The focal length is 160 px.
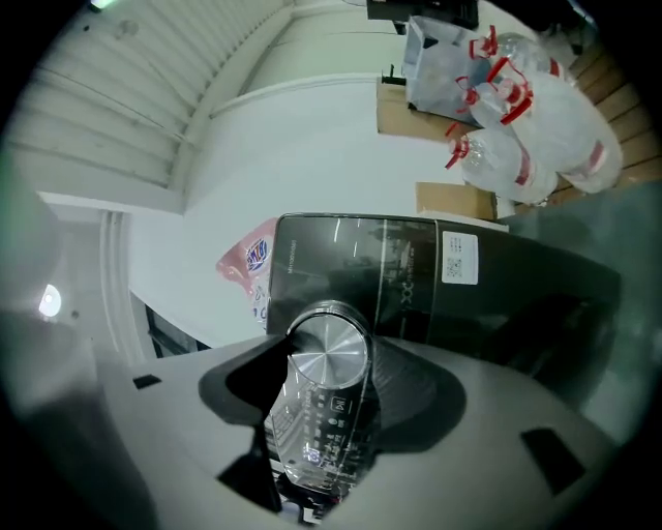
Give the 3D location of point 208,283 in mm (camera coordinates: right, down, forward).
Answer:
(-984, 169, 1049)

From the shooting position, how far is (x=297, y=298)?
0.408ft

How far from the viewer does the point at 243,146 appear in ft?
3.150

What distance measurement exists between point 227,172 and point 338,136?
881 mm

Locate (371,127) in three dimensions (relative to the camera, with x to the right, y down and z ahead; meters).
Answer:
(0.253, -0.858, 0.804)

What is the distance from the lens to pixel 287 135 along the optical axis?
90.0cm

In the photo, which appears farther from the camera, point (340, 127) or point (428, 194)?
point (340, 127)

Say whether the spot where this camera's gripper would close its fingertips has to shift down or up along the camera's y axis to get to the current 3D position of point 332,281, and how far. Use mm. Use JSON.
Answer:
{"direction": "up", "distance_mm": 38}

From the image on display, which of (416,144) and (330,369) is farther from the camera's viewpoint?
(416,144)

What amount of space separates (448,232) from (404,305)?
6.6 cm

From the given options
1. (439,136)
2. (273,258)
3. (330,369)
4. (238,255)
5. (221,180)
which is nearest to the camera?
(330,369)

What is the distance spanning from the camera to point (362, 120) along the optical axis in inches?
31.98

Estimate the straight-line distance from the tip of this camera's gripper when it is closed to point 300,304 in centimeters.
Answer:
3.2

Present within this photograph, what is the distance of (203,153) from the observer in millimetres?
1038

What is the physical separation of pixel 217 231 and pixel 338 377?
51.08 inches

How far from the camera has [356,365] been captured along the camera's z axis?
0.093 metres

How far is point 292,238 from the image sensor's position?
5.09 inches

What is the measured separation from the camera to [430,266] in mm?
105

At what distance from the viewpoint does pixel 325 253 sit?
12.2cm

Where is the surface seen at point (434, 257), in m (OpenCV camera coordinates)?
(0.077, -0.004, 0.105)

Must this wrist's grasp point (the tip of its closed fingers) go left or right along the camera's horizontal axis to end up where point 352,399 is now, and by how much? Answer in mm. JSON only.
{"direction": "right", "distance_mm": 24}

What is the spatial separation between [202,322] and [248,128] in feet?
5.547

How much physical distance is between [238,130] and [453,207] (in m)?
1.681

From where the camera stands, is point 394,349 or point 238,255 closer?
point 394,349

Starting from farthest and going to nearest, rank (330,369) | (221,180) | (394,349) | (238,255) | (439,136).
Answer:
1. (221,180)
2. (439,136)
3. (238,255)
4. (330,369)
5. (394,349)

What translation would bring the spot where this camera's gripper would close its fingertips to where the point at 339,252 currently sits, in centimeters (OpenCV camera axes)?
(1.3, -6.1, 1.3)

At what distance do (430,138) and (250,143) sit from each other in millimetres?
1271
